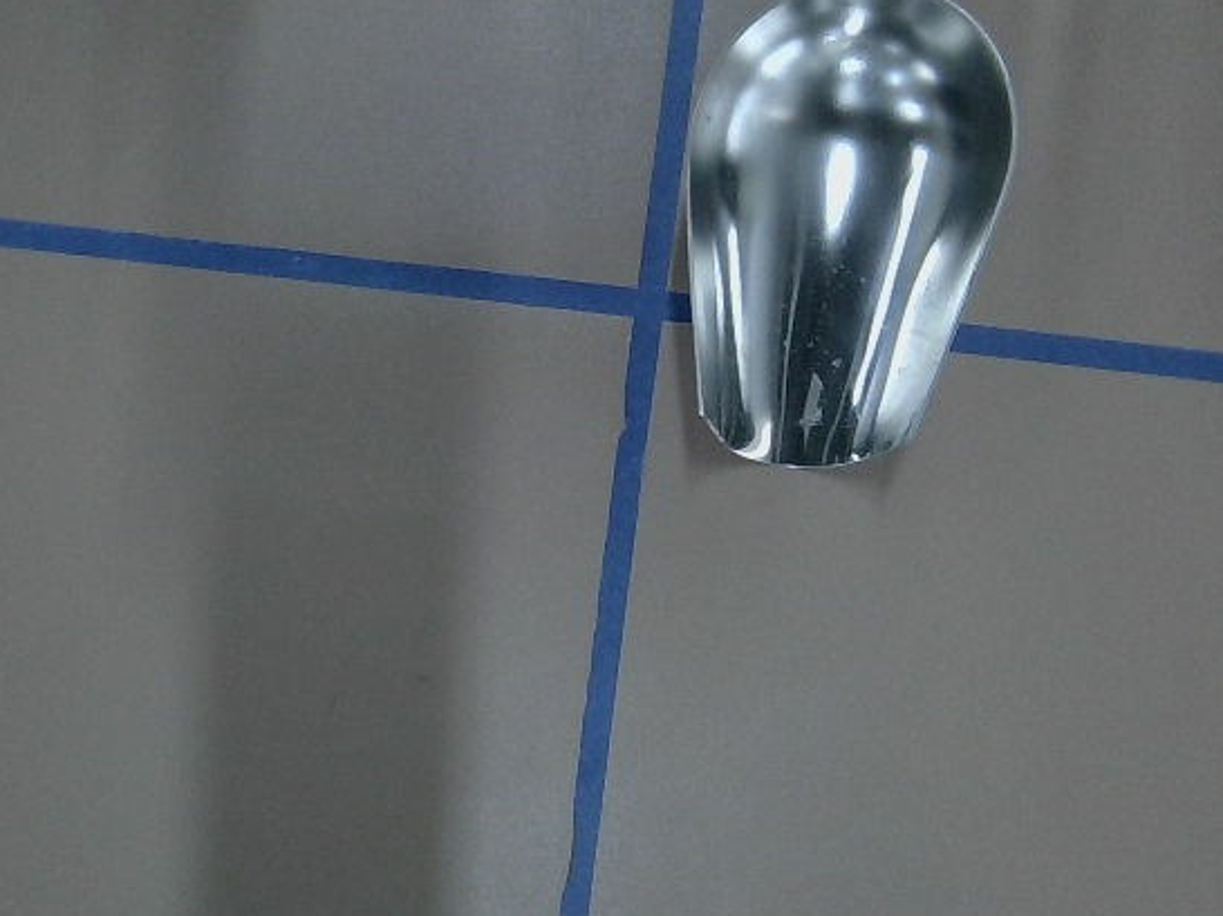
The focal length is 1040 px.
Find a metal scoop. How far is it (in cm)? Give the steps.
Location: (845, 225)
Endpoints: (686, 213), (997, 213)
Size in the image = 997 − 686 = 311 px
Actual size ≈ 9.4 cm
Depth = focal length × actual size / size in the image = 1040 × 9.4 / 311 = 31.4 cm
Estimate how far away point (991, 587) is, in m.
0.354
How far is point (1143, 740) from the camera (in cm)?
35.2
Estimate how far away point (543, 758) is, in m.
0.362
